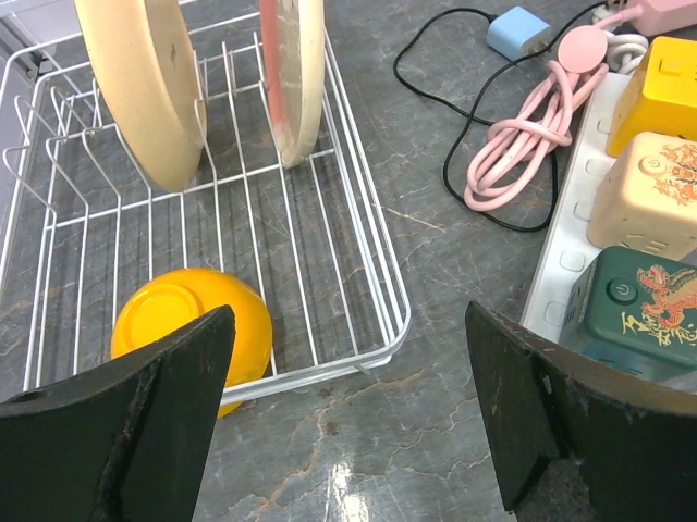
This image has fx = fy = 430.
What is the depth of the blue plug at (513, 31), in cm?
42.2
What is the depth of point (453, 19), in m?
0.459
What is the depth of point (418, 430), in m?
0.287
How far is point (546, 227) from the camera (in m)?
0.337
